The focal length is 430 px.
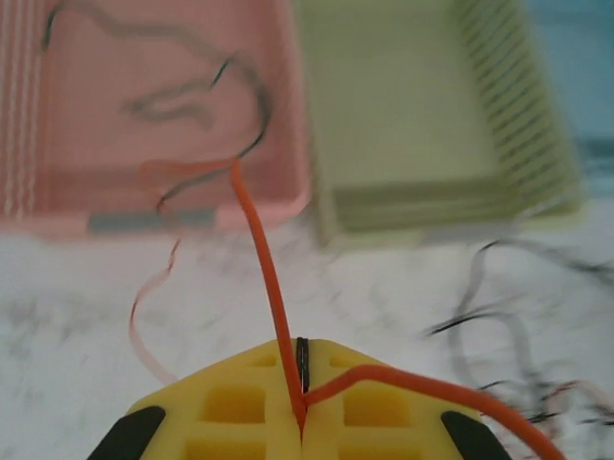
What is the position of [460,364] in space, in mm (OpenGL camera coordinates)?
(133, -116, -367)

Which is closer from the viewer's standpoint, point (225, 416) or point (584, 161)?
point (225, 416)

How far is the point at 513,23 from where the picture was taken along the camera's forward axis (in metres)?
0.389

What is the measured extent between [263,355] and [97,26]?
415mm

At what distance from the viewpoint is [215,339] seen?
1.105 feet

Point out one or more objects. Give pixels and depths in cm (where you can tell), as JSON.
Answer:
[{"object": "pink basket", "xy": [19, 113], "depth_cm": 31.1}, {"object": "red cable", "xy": [268, 277]}]

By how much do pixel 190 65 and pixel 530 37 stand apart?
0.306m

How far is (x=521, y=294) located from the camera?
0.396 metres

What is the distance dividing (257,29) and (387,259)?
254 millimetres

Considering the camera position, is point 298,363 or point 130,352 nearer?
point 298,363

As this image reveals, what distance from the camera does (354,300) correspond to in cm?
36.6

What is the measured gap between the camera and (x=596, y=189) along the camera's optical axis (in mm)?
347

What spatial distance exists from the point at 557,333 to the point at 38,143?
1.579 feet

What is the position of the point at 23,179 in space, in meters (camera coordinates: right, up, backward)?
(-0.208, 0.037, -0.305)

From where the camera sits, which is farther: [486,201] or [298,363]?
[486,201]

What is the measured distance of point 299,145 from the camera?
12.06 inches

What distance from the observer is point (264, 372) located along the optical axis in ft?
0.246

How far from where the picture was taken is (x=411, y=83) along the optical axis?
435 mm
